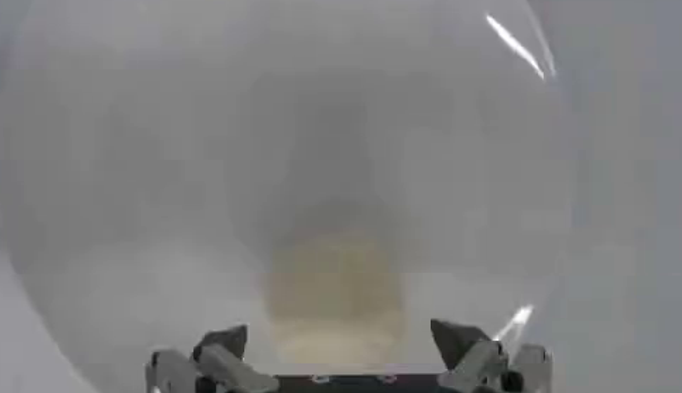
Q1. Which object lies further away from the lens, point x=112, y=47 or point x=629, y=242?
A1. point x=629, y=242

Q2. distance camera the white plate @ x=119, y=168
Answer in cm.
A2. 23.8 cm

Q3. Work out how far point x=527, y=17 is from the camera's viewpoint. Answer in cm.
A3. 28.4 cm

Q4. Where along the depth axis is point x=36, y=277, counting from the camera? Answer in cm.
A4. 22.9 cm

